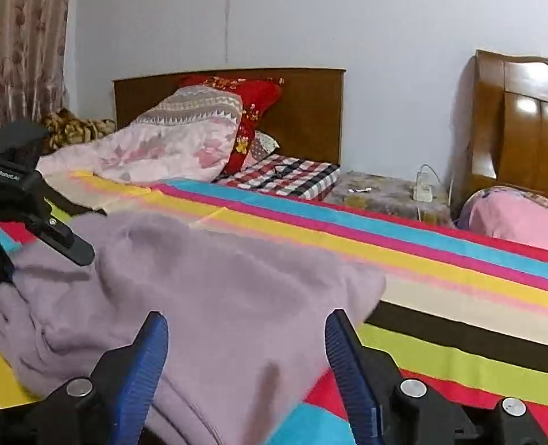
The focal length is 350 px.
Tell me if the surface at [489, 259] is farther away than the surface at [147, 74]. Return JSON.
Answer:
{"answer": false}
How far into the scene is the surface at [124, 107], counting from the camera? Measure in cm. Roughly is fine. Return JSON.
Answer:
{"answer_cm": 213}
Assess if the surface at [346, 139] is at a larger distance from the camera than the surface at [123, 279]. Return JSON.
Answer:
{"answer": true}
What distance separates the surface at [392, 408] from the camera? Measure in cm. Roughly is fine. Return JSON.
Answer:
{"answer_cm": 7}
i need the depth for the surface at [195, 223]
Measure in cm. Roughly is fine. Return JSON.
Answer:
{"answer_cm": 55}
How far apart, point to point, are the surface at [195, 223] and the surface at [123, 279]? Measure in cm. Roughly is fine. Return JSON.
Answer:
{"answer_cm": 31}
